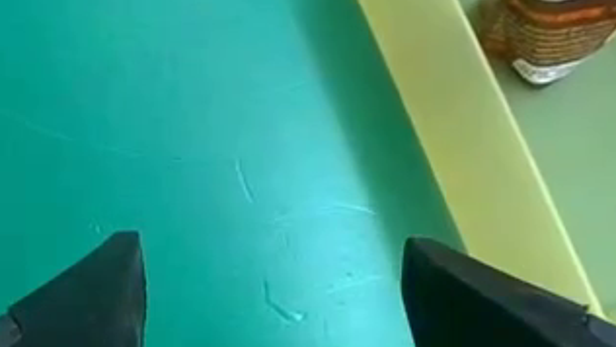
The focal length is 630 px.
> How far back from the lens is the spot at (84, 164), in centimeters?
21.5 centimeters
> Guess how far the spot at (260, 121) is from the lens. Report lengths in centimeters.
23.1 centimeters
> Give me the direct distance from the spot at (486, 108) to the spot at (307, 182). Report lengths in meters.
0.072 meters
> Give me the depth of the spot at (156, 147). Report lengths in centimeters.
22.2 centimeters
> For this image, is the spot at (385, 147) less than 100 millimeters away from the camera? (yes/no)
no
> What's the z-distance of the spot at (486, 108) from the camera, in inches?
7.0 inches
